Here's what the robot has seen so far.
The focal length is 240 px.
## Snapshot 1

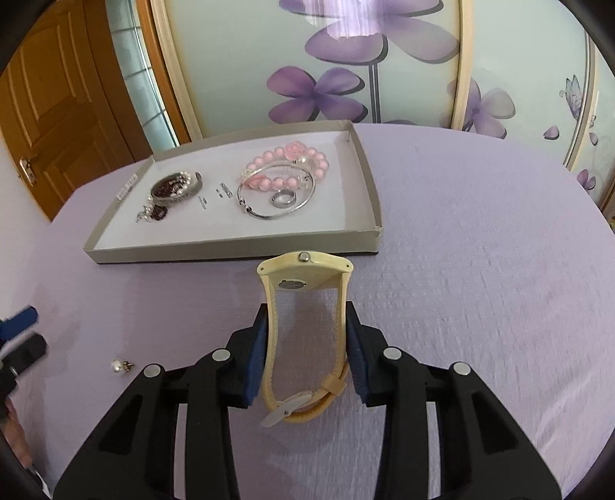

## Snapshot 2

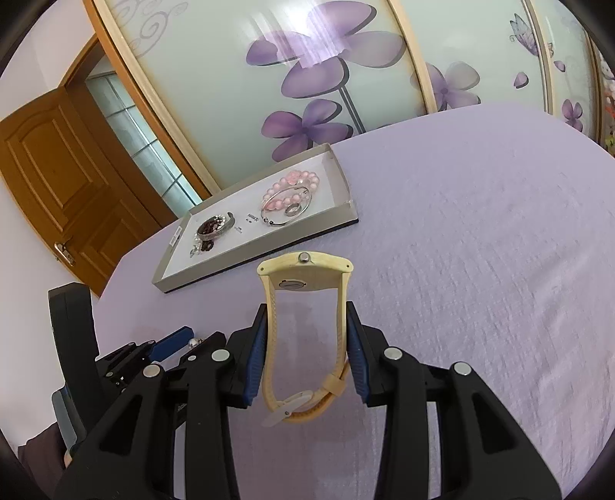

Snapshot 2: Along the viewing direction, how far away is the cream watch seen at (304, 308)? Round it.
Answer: 19 cm from the camera.
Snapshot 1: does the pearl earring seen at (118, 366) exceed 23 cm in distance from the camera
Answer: No
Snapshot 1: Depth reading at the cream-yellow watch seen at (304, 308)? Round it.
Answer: The camera is 15 cm from the cream-yellow watch seen at (304, 308).
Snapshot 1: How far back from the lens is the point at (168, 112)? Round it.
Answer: Close to 55 cm.
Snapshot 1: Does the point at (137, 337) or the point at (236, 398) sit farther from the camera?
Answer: The point at (137, 337), it's more distant.
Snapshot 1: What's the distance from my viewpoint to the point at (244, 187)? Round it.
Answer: I'd say 23 cm.
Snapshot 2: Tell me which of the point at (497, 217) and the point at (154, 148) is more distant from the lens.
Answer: The point at (154, 148), it's more distant.
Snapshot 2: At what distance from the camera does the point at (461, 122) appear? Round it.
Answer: 30 cm or so.
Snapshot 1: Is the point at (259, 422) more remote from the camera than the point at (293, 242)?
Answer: No
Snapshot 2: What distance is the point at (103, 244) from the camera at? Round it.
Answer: It's about 109 cm away.
